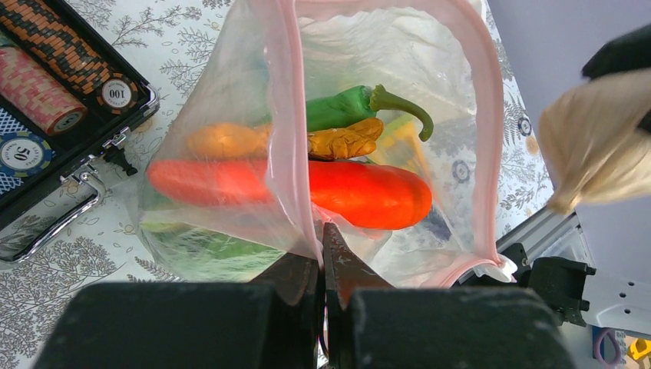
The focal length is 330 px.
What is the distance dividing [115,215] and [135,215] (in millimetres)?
18

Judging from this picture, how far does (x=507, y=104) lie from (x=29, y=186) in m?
0.732

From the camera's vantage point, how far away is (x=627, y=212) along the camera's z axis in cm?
63.4

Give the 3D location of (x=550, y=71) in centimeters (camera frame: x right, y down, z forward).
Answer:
(44.0, -22.9, 64.4)

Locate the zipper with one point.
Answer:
(286,115)

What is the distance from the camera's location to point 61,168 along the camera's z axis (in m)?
0.285

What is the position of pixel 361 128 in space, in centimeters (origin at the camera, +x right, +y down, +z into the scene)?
(1.9, -3.3, 18.5)

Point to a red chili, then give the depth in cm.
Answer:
(369,194), 17.4 cm

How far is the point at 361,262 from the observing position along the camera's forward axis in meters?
0.098

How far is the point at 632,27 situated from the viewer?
1.746 ft

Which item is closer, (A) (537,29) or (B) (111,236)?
(B) (111,236)

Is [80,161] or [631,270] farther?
[631,270]

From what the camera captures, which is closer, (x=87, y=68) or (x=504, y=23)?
(x=87, y=68)

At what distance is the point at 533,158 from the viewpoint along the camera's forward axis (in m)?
0.665

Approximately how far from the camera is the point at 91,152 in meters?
0.297

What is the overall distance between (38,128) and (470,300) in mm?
385

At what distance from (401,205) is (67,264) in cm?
31.9

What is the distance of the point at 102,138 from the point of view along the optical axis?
30.1cm

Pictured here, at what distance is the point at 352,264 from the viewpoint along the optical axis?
0.095 meters
